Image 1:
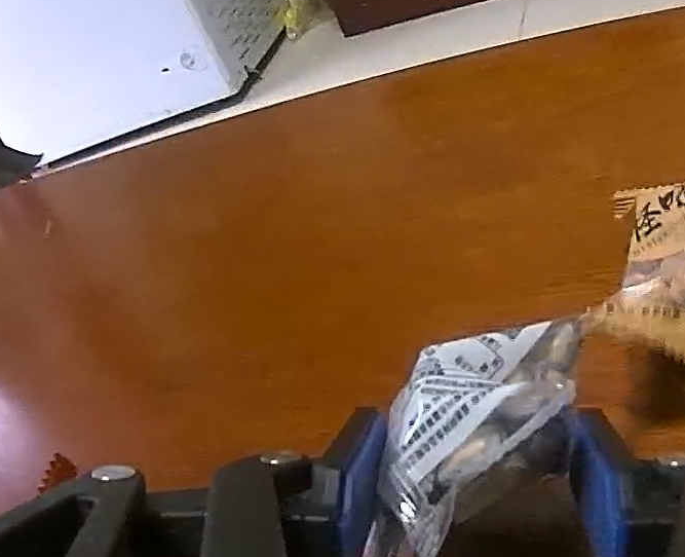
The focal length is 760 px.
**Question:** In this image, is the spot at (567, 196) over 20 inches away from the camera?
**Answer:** no

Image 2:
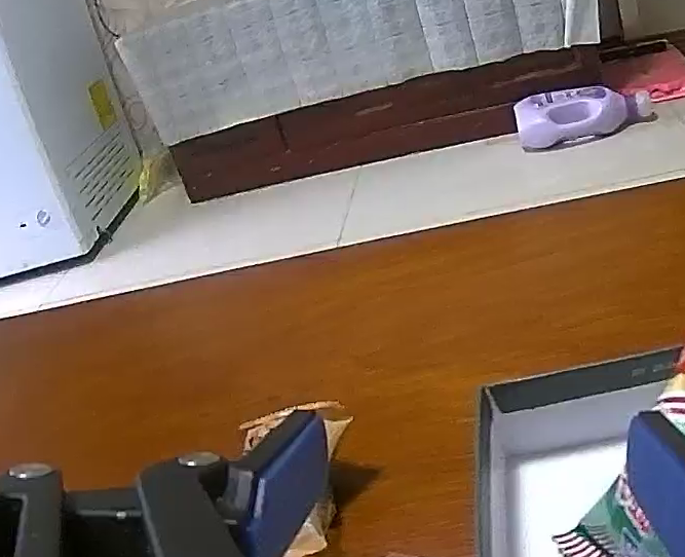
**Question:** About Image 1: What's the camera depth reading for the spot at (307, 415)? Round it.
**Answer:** 10 inches

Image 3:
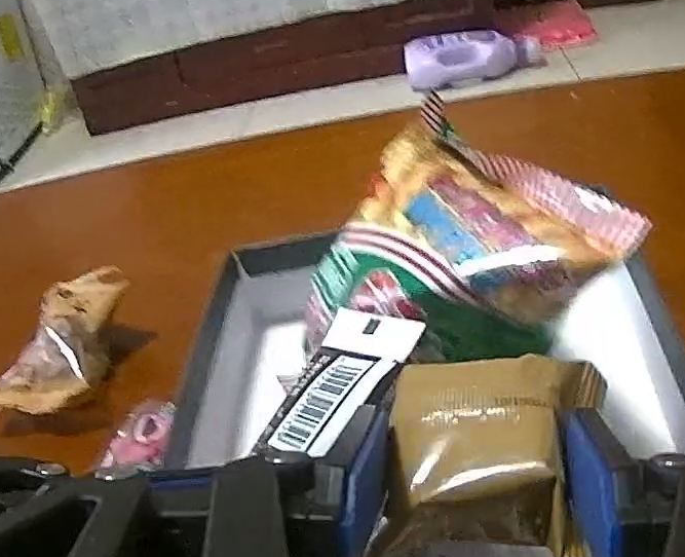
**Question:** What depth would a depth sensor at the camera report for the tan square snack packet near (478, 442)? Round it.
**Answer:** 5 inches

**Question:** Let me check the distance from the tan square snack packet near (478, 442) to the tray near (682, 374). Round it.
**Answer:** 5 inches

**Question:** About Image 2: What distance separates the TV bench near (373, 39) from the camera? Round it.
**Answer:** 70 inches

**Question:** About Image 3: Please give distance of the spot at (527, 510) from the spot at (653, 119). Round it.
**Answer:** 15 inches

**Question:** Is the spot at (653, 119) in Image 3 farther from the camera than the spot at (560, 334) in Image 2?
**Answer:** yes

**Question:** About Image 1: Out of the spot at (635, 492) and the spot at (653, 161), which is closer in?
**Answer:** the spot at (635, 492)

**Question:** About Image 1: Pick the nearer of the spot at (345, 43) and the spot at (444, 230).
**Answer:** the spot at (444, 230)

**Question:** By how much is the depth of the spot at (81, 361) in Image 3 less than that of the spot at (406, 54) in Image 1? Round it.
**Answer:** 53 inches

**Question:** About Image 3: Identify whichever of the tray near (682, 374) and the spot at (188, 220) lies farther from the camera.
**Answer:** the spot at (188, 220)

